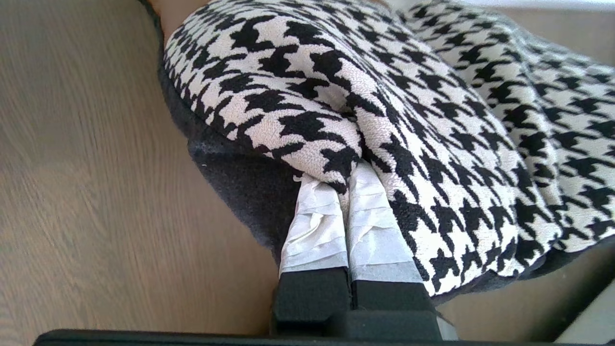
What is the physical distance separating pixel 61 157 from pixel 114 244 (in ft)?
0.57

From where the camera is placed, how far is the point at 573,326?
1281 millimetres

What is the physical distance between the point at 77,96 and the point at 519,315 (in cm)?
167.4

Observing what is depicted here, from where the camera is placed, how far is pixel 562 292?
1490mm

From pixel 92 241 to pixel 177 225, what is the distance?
5.58 inches

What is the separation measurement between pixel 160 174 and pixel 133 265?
17.6 centimetres

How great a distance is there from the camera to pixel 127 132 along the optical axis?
56.4 centimetres

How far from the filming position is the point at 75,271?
53.3cm

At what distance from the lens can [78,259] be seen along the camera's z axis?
534 millimetres

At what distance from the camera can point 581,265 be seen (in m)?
1.56

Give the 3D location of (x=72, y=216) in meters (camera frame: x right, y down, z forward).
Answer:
(-0.404, 0.069, 0.527)

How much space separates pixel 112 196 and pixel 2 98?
210 mm

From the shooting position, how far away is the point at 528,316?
135.0 centimetres

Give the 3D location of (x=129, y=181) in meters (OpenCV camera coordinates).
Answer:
(-0.330, 0.010, 0.571)

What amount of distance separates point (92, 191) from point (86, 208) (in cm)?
3.0

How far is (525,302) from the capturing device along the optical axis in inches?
52.27

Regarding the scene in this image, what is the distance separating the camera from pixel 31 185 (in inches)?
19.60

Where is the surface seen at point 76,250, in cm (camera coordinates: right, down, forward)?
(-40.1, 12.8, 53.3)
